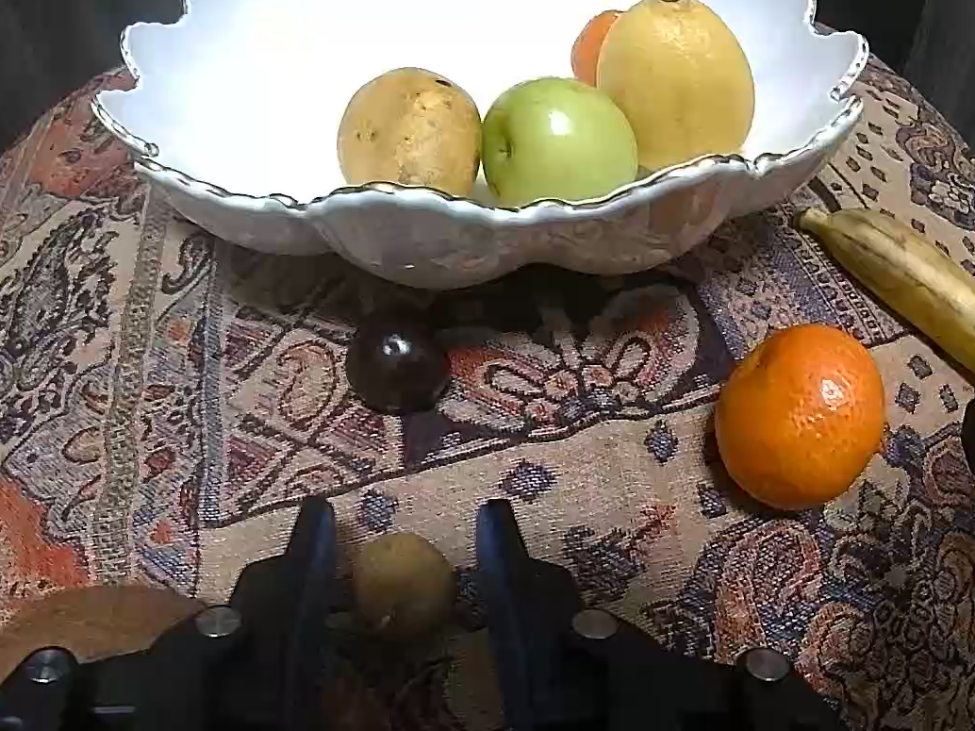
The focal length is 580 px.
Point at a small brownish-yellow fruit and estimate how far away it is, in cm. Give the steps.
Position in the image: (404, 583)
Edges: (351, 588), (456, 581)
Size in pixels = sqrt((456 - 351)^2 + (588 - 581)^2) = 105 px
True size: about 2.2 cm
Depth = focal length * true size / size in pixels = 580 * 2.2 / 105 = 12.2 cm
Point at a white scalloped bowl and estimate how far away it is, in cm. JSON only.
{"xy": [241, 85], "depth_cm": 22.4}
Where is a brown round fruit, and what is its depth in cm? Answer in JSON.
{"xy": [90, 624], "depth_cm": 9.0}
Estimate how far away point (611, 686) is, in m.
0.064
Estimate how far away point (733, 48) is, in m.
0.137
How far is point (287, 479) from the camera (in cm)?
14.9
